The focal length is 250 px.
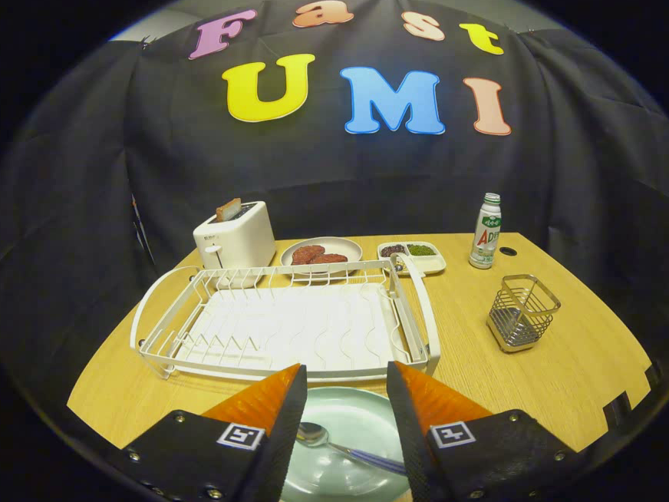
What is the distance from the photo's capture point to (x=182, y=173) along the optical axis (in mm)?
727

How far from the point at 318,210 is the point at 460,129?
62.3 cm

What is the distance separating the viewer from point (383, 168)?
0.784 m

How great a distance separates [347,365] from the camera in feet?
0.982

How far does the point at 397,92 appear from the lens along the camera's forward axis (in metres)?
0.676

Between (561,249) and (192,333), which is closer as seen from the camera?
(192,333)

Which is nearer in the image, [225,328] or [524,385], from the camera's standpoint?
[524,385]

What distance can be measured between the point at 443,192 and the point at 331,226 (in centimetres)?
42.3

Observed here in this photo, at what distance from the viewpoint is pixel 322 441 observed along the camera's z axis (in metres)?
0.185

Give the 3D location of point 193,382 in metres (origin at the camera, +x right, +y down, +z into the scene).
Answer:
(-0.210, 0.211, 0.273)

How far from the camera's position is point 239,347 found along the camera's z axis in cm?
32.7

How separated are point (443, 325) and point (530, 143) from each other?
98.0cm

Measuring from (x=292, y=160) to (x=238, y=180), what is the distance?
7.60 inches

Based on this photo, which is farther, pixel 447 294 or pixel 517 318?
pixel 447 294

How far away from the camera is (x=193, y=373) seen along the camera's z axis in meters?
0.290

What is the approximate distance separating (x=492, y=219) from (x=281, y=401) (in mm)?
546

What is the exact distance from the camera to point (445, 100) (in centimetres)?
68.6

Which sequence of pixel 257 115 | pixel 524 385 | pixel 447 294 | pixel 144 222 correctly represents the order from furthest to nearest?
1. pixel 144 222
2. pixel 257 115
3. pixel 447 294
4. pixel 524 385

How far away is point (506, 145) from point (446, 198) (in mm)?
390

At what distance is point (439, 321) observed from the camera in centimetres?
38.0

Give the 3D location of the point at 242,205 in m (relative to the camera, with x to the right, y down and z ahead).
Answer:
(-0.249, -0.144, 0.642)

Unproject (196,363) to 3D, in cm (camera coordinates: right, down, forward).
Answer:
(-16.8, 14.8, 23.8)

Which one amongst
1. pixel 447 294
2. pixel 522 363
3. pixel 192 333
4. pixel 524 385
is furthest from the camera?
pixel 447 294
